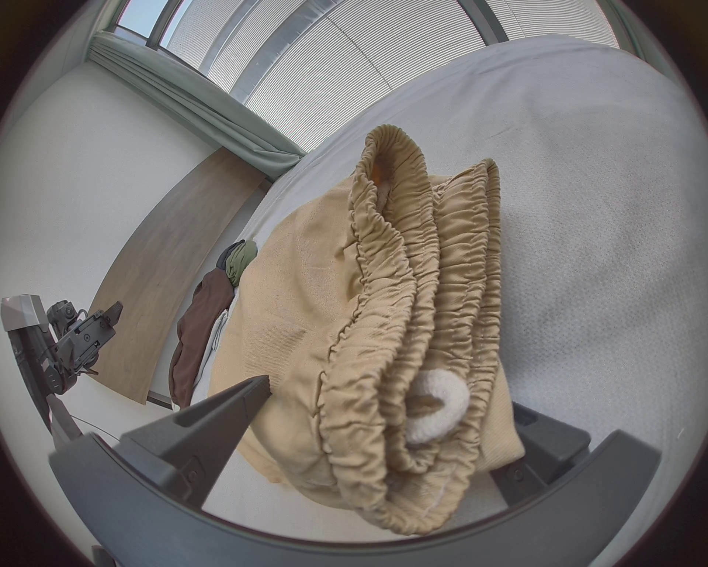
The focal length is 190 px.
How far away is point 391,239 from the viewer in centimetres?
8.3

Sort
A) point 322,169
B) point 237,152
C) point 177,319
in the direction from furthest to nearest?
point 237,152 > point 177,319 > point 322,169

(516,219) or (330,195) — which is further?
(330,195)

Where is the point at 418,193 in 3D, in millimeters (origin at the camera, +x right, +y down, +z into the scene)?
(32, -44, 85)

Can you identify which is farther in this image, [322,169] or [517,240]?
[322,169]

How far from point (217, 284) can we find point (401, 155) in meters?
0.514

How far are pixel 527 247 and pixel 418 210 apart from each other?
0.053m

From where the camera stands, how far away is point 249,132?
0.886 meters

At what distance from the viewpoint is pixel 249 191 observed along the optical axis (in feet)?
3.564

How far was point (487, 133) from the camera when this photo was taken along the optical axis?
0.111 m

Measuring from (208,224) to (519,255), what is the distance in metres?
1.212

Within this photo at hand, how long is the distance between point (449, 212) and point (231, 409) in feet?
0.405

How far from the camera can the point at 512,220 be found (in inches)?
2.93

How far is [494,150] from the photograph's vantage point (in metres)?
0.099

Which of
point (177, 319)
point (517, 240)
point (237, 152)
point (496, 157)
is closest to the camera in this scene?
point (517, 240)

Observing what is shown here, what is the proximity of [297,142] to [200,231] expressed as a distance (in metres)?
0.801

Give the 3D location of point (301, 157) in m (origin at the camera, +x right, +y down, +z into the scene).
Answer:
(-0.326, -0.805, 1.064)

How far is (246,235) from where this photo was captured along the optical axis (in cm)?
68.9

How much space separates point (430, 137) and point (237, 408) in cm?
26.6

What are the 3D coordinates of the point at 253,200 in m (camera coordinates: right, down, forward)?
(-0.645, -0.547, 1.102)

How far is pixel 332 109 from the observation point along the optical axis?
83.6 cm

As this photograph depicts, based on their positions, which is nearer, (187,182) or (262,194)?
(187,182)

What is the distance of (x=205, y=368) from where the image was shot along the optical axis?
0.314 m
